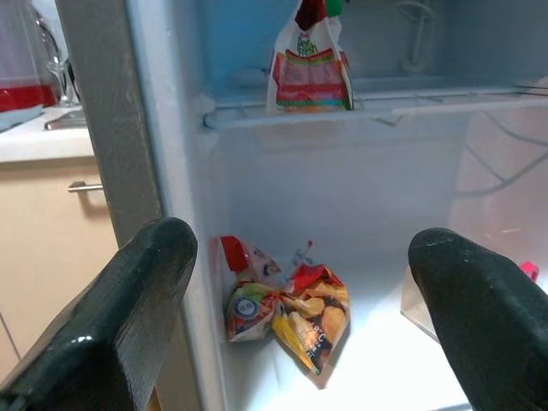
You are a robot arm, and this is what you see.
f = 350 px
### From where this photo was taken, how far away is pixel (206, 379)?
Roughly 189 millimeters

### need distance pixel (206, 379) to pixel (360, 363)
Roughly 122 millimeters

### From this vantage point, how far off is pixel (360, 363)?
Roughly 254 millimeters

